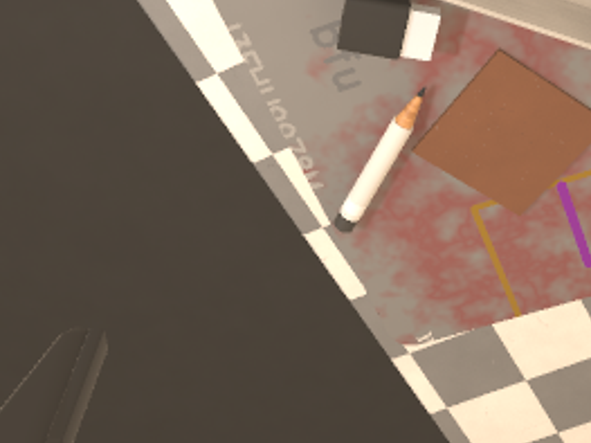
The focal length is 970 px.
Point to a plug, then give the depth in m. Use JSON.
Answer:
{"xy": [387, 23], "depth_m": 0.425}

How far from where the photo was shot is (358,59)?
1.501ft

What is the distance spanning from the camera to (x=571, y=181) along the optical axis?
0.490 m

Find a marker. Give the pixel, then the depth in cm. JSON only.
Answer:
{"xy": [378, 167], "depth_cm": 48.1}

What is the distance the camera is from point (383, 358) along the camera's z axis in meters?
1.563

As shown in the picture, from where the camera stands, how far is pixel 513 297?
54.2cm

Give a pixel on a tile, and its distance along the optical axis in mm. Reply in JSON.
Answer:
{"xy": [508, 133], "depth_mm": 472}
